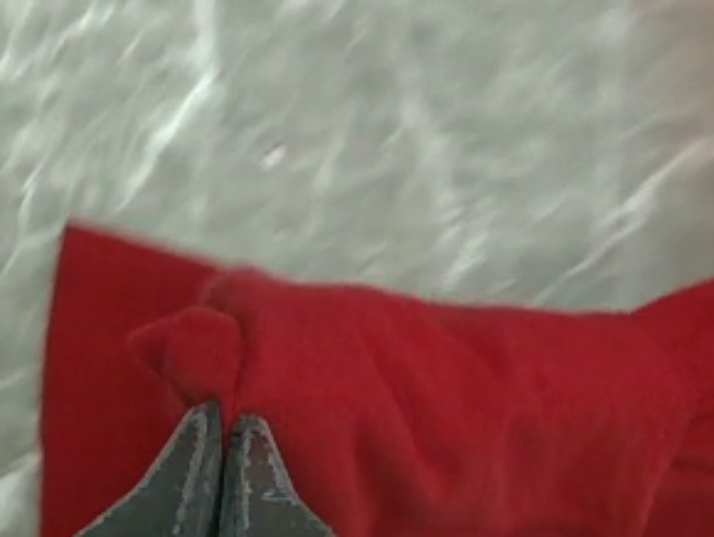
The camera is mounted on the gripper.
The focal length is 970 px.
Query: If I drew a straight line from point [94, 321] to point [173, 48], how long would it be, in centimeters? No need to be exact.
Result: 13 centimeters
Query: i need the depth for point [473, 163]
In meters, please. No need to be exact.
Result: 0.49 meters
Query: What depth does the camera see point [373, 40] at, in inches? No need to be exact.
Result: 19 inches
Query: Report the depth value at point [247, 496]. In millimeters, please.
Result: 103 millimeters
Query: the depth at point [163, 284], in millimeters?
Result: 369 millimeters
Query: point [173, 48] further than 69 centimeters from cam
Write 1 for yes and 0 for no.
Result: 0
